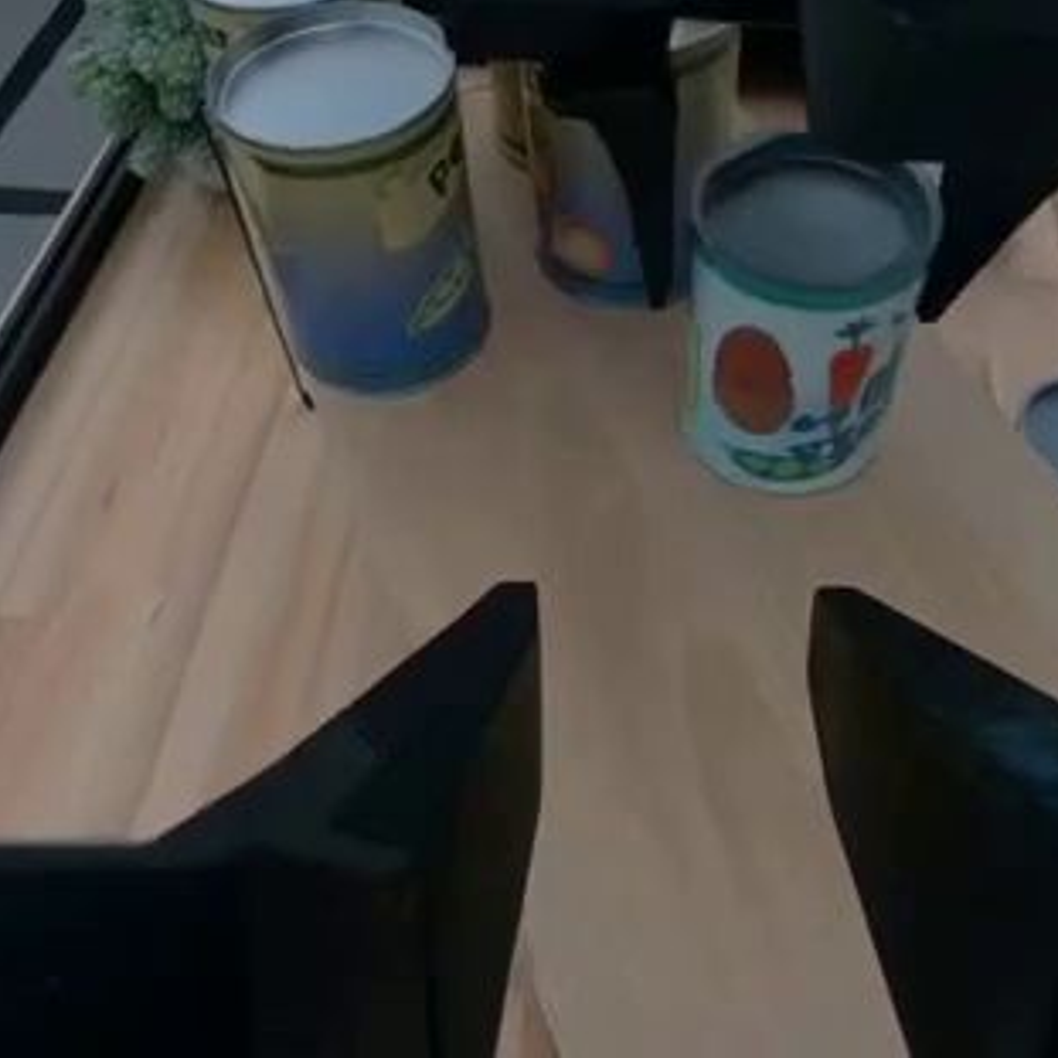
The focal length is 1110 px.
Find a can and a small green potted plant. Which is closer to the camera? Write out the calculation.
Can: pixel (335, 103), depth ≈ 29.1 cm
Small green potted plant: pixel (137, 59), depth ≈ 54.5 cm
Depths: 29.1 < 54.5
Closer to the camera: can
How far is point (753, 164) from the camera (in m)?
0.290
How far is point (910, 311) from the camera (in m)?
0.284
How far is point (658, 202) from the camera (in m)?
0.268
